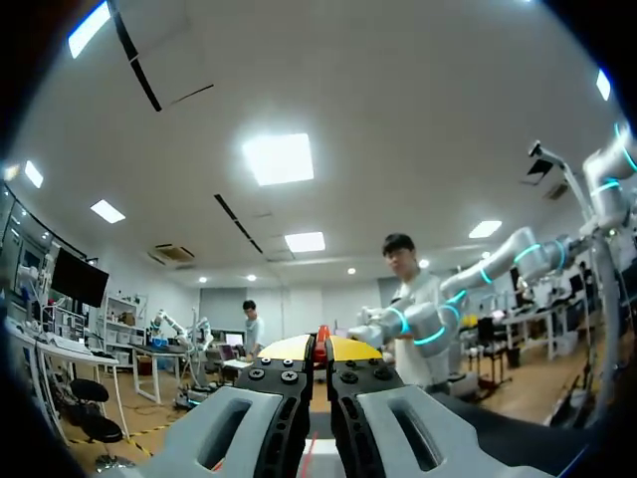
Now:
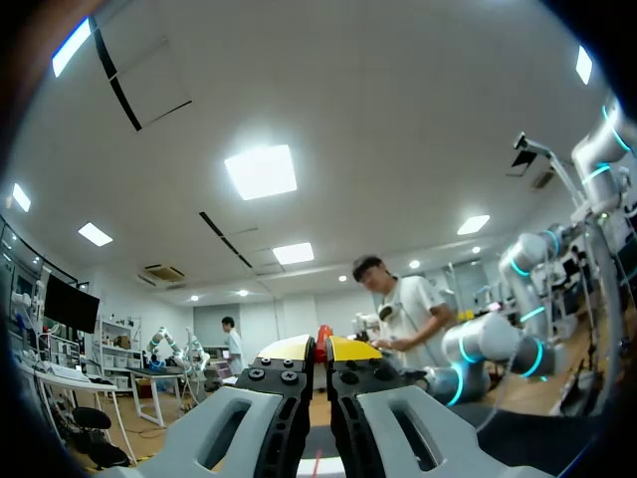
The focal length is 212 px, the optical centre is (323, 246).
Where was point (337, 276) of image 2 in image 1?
[347, 268]
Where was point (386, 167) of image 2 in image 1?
[403, 164]
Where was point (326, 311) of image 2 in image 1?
[333, 302]
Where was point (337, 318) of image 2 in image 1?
[343, 310]
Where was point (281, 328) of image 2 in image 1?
[286, 315]
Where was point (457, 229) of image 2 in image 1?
[468, 232]
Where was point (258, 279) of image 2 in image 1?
[268, 265]
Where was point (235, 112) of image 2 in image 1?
[256, 98]
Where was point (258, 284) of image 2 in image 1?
[267, 270]
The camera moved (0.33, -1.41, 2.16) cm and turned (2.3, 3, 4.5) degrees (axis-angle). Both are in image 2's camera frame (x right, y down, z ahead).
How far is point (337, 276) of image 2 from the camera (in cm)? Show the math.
In image 1: (347, 268)
Lens distortion: small
Corrected for the turn = (347, 268) rotated by (-2.3, -3, -4.5) degrees = (338, 275)
Parallax in x = 338 - 337 = 1 px, too small to triangulate
Depth by eye ~ 446.9 cm
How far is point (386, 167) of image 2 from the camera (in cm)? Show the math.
In image 1: (403, 164)
Lens distortion: too large to triangulate
Depth by eye ~ 204.5 cm
